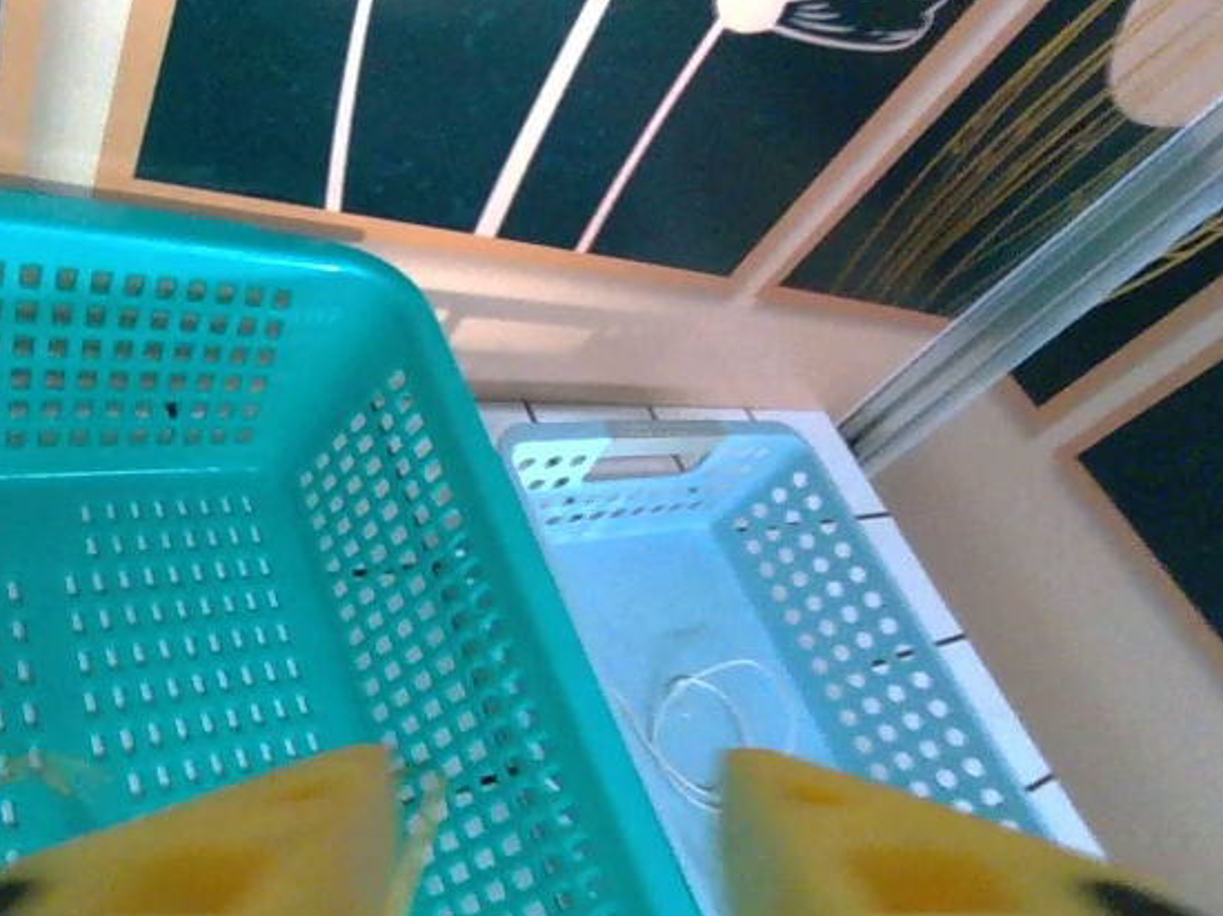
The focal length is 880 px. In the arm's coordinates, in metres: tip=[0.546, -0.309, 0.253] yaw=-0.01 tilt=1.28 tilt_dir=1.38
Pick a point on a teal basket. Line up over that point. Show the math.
Teal basket: pixel (181, 532)
Spot straight below the gripper: below the picture
Gap right in the picture ≈ -0.036 m
Gap up in the picture ≈ 0.183 m
Picture right, in the arm's axes = (cos(yaw), sin(yaw)) = (cos(-0.01), sin(-0.01)) = (1.000, -0.010)
Picture up, in the arm's axes = (-sin(yaw), cos(yaw)) = (0.010, 1.000)
Move = gap right × picture right + gap up × picture up = -0.036 × (1.000, -0.010) + 0.183 × (0.010, 1.000) = (-0.034, 0.183) m
Target = tip + move = (0.546, -0.309) + (-0.034, 0.183) = (0.512, -0.126) m
Length of the move = √((-0.034)² + 0.183²) = 0.186 m
Lined up before moving (within 0.02 m)? 0.186 ≥ 0.02, so no
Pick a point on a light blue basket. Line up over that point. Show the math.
Light blue basket: pixel (726, 559)
Spot straight below the gripper: below the picture
Gap right in the picture ≈ 0.249 m
Gap up in the picture ≈ 0.279 m
Picture right, in the arm's axes = (cos(yaw), sin(yaw)) = (cos(-0.01), sin(-0.01)) = (1.000, -0.010)
Picture up, in the arm's axes = (-sin(yaw), cos(yaw)) = (0.010, 1.000)
Move = gap right × picture right + gap up × picture up = 0.249 × (1.000, -0.010) + 0.279 × (0.010, 1.000) = (0.252, 0.277) m
Target = tip + move = (0.546, -0.309) + (0.252, 0.277) = (0.798, -0.032) m
Length of the move = √(0.252² + 0.277²) = 0.374 m
Lined up before moving (within 0.02 m)? 0.374 ≥ 0.02, so no
